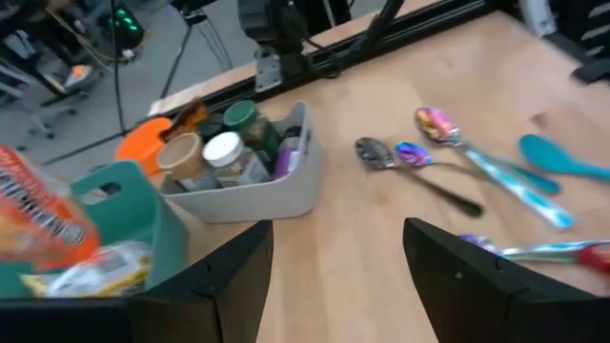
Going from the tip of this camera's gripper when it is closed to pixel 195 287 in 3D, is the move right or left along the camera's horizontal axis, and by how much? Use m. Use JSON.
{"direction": "left", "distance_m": 0.032}

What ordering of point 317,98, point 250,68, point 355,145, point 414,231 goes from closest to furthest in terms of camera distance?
point 414,231 < point 355,145 < point 317,98 < point 250,68

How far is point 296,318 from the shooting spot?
1.019ft

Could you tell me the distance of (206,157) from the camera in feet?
1.15

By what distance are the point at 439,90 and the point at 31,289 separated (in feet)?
1.92

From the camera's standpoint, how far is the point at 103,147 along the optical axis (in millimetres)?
2622

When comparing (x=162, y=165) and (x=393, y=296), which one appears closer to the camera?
(x=393, y=296)

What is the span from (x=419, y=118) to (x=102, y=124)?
329.8 centimetres

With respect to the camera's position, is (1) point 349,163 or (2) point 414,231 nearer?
(2) point 414,231

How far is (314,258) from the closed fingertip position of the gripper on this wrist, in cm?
24.9

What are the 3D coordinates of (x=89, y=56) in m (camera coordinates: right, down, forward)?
(-2.709, -1.466, 3.788)

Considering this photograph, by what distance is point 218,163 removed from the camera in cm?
34.7

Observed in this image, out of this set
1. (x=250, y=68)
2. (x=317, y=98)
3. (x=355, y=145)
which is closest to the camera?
(x=355, y=145)

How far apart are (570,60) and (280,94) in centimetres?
43.3

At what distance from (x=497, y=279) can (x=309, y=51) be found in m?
0.60

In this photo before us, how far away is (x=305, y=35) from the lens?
53.1 centimetres

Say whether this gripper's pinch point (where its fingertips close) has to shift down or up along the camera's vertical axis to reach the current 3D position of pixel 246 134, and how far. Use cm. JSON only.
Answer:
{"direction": "up", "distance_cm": 6.9}

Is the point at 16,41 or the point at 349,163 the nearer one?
the point at 349,163

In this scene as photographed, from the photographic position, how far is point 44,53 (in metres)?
3.70

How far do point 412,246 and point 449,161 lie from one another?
297 mm

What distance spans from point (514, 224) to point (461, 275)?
10.78 inches

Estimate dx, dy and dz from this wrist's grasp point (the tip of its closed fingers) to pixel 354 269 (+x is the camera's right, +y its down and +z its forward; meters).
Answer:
(0.038, 0.079, 0.212)

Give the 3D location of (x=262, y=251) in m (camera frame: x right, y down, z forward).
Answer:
(-0.013, 0.022, 0.089)

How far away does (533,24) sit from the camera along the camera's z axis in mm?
445

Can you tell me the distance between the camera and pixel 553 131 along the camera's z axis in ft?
1.11

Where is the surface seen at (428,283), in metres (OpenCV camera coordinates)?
(0.035, 0.031, 0.089)

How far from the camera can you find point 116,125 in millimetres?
2785
